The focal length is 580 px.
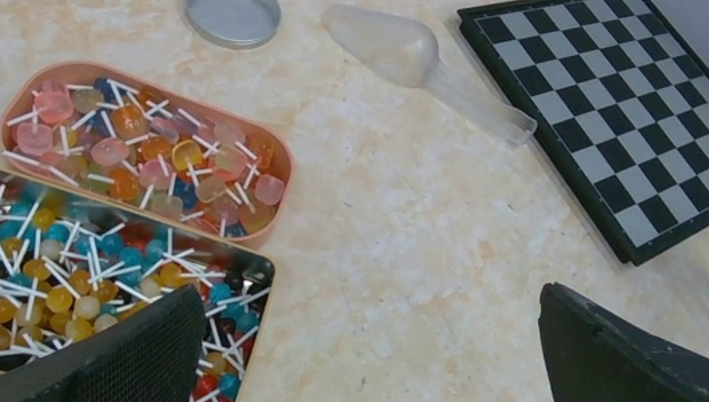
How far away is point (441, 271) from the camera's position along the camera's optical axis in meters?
0.470

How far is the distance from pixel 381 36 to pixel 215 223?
0.858ft

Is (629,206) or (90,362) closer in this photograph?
(90,362)

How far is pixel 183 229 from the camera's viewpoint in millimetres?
371

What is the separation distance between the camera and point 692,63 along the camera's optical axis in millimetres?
709

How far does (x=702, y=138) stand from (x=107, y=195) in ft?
2.012

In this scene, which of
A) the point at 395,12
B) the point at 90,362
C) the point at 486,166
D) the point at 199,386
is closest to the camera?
the point at 90,362

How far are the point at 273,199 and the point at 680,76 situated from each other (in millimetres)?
544

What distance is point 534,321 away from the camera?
1.551ft

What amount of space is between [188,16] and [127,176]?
0.199 m

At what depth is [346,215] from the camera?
1.544ft

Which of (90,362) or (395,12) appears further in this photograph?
(395,12)

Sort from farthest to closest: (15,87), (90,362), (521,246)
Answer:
(521,246) > (15,87) > (90,362)

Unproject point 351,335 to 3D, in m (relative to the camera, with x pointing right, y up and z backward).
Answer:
(-0.002, -0.099, -0.419)

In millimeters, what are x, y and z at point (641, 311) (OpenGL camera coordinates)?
(261, -101, -511)

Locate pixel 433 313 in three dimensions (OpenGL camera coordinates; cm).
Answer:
(6.2, -8.8, -44.8)

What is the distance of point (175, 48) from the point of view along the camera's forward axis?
0.503 metres

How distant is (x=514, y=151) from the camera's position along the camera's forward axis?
1.860 feet

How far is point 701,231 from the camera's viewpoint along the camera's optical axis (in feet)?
1.940

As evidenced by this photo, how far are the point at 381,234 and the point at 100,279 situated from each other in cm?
21.2

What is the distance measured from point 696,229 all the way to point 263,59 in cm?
45.0

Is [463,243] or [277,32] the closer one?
[463,243]

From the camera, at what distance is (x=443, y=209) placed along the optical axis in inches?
19.81
